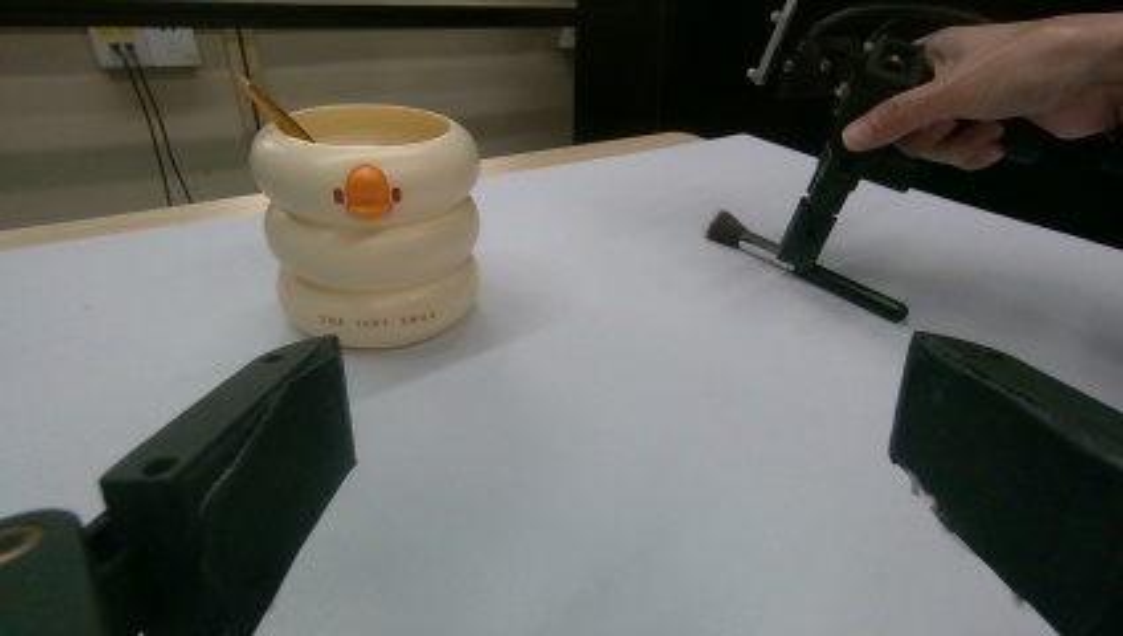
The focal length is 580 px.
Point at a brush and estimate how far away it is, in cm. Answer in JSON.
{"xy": [740, 239], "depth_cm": 40.9}
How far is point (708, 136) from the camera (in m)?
1.482
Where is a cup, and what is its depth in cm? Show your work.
Pixel: (364, 226)
Edge pixels: (266, 213), (478, 213)
Size in pixels = 478 − 266 = 212 px
Physical size ≈ 9.6 cm
Distance = focal length × physical size / size in pixels = 580 × 9.6 / 212 = 26.3 cm
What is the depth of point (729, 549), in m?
0.199
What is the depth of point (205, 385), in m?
0.250
